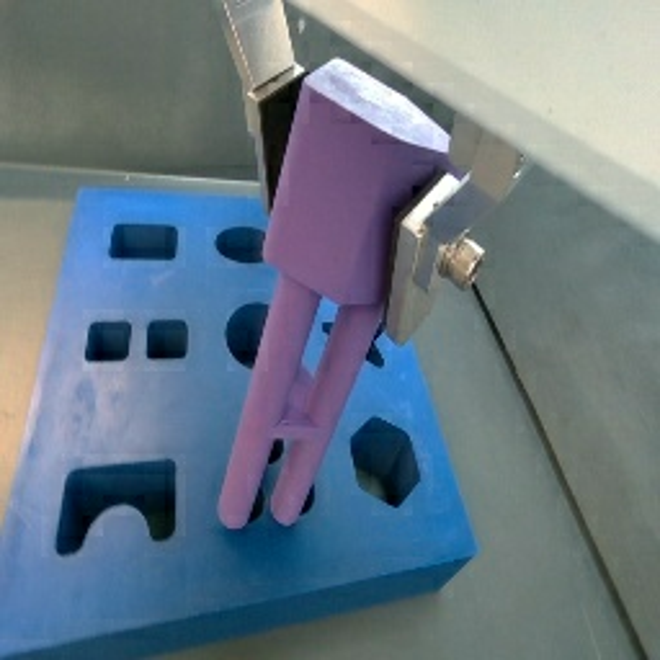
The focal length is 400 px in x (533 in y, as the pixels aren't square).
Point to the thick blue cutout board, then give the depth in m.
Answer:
(155, 426), 0.214 m

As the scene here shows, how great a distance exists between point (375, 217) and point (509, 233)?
343 mm

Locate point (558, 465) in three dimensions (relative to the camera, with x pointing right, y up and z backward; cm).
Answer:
(18.8, -8.1, -31.8)

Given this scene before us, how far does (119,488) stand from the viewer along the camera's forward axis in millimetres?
209

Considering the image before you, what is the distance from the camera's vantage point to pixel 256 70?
0.128 meters

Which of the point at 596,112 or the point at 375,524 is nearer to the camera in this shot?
the point at 596,112

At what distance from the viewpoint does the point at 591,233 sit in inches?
13.97

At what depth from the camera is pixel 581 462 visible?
1.004 ft

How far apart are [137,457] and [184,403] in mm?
32

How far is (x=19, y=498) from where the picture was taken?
18.3cm

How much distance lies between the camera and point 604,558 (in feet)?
0.919

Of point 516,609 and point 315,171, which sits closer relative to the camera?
point 315,171

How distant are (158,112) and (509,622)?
41.6cm

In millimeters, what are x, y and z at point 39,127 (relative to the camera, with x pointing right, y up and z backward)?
(-250, 134, -352)

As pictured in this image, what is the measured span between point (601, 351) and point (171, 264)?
1.099 feet

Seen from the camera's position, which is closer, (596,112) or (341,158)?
(596,112)

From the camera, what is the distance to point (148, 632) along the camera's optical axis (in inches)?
6.91

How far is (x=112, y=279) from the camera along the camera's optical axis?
0.258m
